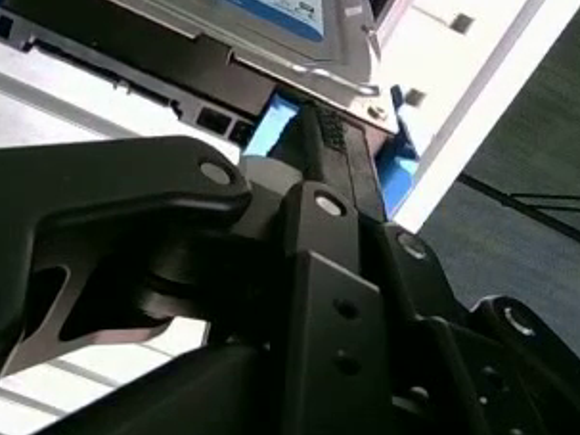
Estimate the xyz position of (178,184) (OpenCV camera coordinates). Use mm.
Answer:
(-15, -5, 105)

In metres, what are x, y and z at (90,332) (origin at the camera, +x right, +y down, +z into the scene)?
(-0.027, 0.016, 0.102)

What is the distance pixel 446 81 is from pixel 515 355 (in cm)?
25.1

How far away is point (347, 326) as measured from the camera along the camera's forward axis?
90mm

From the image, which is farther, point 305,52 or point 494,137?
point 494,137

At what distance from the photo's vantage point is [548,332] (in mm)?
118

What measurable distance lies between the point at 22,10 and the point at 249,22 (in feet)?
0.183

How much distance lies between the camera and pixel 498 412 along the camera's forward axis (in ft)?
0.285

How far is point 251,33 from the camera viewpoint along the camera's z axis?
188 mm

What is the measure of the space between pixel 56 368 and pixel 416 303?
37.7 cm

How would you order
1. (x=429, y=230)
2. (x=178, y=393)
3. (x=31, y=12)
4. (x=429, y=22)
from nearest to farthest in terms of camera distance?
(x=178, y=393) → (x=31, y=12) → (x=429, y=22) → (x=429, y=230)

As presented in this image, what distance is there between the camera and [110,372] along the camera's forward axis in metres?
0.443

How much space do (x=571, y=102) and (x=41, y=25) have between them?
3.718 feet

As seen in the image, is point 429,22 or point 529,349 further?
point 429,22

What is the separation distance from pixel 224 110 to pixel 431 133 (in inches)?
7.68

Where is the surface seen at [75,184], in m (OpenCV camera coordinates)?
(-0.027, -0.004, 0.095)

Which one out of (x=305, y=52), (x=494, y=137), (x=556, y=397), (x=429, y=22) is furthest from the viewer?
(x=494, y=137)

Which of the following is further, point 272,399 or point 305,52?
point 305,52

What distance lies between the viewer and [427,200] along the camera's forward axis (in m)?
0.378

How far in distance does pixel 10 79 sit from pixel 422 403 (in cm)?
30.3

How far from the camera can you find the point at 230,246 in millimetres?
110

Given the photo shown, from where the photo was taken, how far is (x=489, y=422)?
0.085 meters

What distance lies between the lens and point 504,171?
1.249 m
